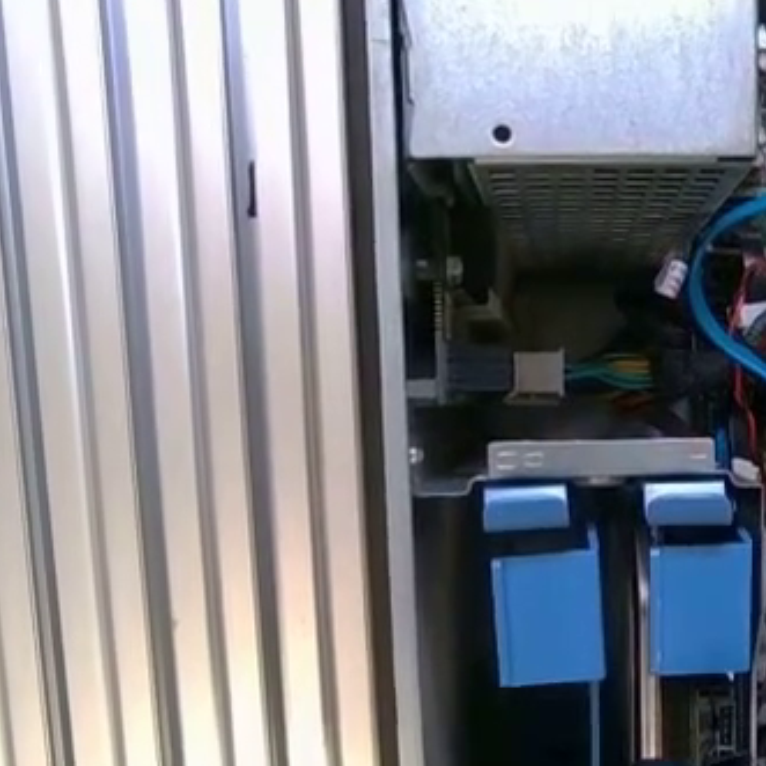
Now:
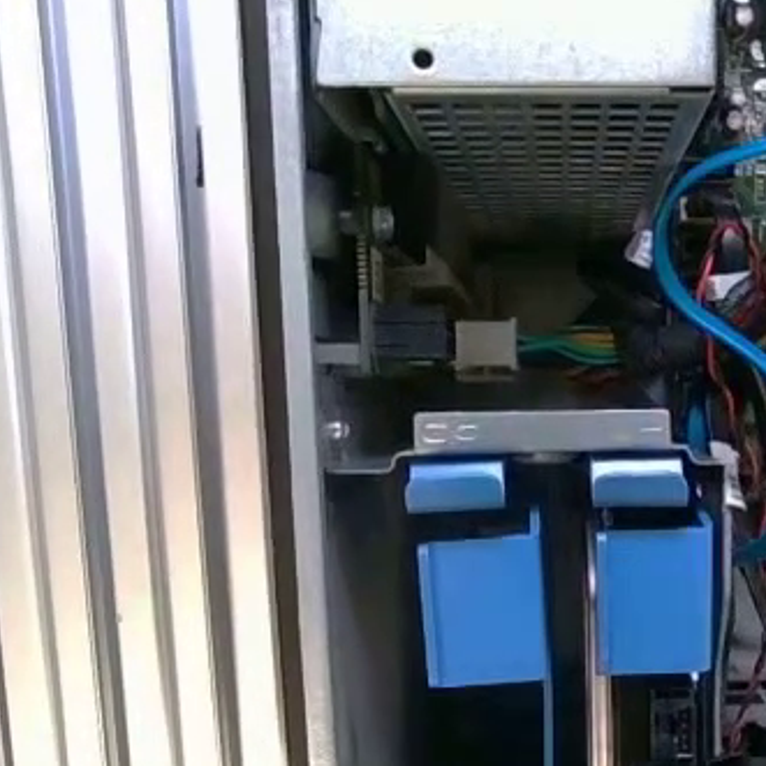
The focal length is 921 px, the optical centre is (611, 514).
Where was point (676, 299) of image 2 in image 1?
[709, 332]
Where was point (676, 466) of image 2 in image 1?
[720, 488]
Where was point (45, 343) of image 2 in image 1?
[108, 365]
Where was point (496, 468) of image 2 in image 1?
[560, 491]
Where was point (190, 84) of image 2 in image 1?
[245, 122]
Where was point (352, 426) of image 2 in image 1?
[424, 451]
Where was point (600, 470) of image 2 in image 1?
[653, 493]
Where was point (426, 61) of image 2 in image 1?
[505, 136]
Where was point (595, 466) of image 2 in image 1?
[648, 489]
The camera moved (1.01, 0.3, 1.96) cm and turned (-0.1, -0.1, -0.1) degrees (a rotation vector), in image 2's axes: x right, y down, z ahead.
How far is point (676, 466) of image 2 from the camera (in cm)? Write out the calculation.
Match in image 1: (720, 488)
Lens distortion: small
Corrected for the turn = (720, 488) rotated by (0.1, 0.1, 0.1) degrees = (722, 487)
Disparity in x = 722 - 676 = 46 px
Pixels from centre = 722 - 611 = 111 px
Depth = (focal length * move right - pixels from centre * move ahead) / disparity = (921 * 1.01 - 111 * 1.96) / 46 = (930.21 - 217.56) / 46 = 712.65 / 46 = 15.5 cm
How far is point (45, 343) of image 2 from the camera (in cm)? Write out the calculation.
Match in image 1: (108, 365)
Lens distortion: too large to triangulate
Depth by eye: about 29.2 cm
